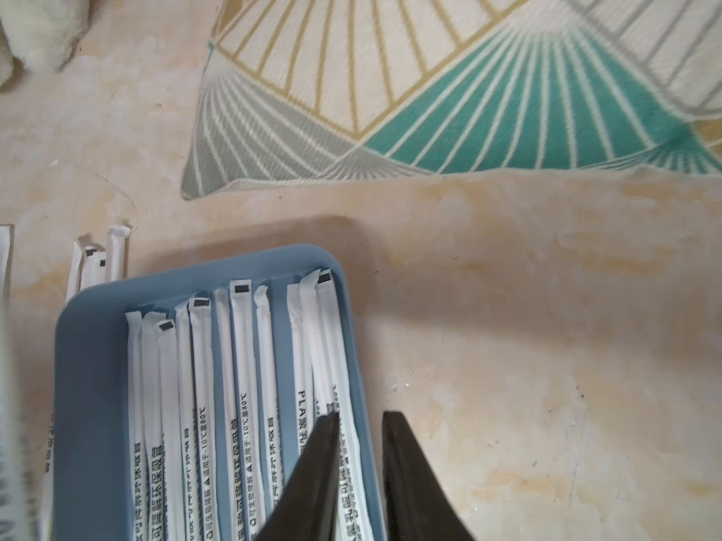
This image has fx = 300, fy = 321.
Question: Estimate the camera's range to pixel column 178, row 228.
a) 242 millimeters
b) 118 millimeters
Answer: a)

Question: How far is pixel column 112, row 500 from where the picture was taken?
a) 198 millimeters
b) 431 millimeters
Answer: a)

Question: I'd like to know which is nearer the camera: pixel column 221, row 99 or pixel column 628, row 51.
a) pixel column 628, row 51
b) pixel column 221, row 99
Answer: a)

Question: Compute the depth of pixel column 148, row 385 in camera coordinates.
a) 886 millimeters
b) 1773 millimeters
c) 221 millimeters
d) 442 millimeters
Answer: c)

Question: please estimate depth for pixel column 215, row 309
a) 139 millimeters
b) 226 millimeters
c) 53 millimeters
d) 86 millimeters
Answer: b)

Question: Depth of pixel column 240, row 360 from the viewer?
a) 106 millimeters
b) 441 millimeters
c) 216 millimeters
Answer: c)

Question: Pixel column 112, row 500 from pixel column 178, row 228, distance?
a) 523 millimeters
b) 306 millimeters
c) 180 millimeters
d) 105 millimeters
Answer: c)

